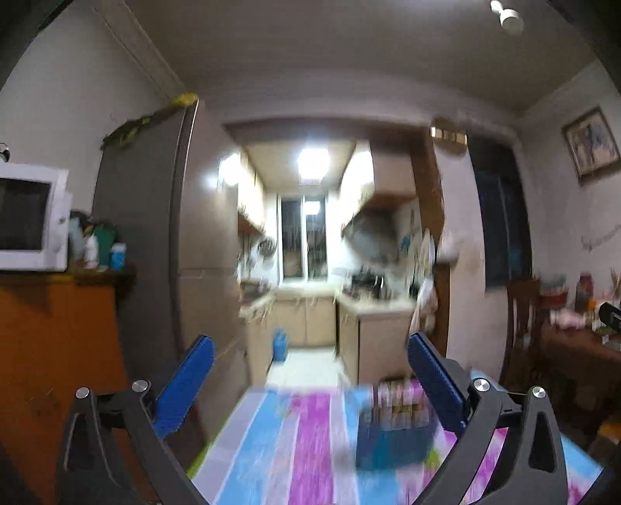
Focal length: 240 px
Input: Tell me how far into the scene the striped tablecloth at [280, 447] sits, measured from the camera. [feet] Format: JSON
Output: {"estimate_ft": 1.3}
Input: I want to know how far the tall fridge at [155, 253] is from the camera. [feet] Format: JSON
Output: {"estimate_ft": 2.4}
Input: The spot at pixel [470, 245] is how far from the camera in feet? Format: JSON
Output: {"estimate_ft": 4.6}
Input: I'd like to know how much farther the spot at pixel [398, 235] is than the spot at pixel [164, 176] from where the camera is. [feet] Format: JSON
Output: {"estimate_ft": 5.0}
Input: Let me check the distance from the striped tablecloth at [280, 447] to the tall fridge at [155, 253]. [feet] Format: JSON
Output: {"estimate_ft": 2.4}
Input: Who's farther from the camera here, the spot at pixel [261, 253] or the spot at pixel [450, 129]? Format: JSON
Output: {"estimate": "spot at pixel [261, 253]"}
Input: What depth would a depth sensor at the camera report for the spot at pixel [406, 253] in feet? Format: JSON
Output: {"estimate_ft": 6.8}
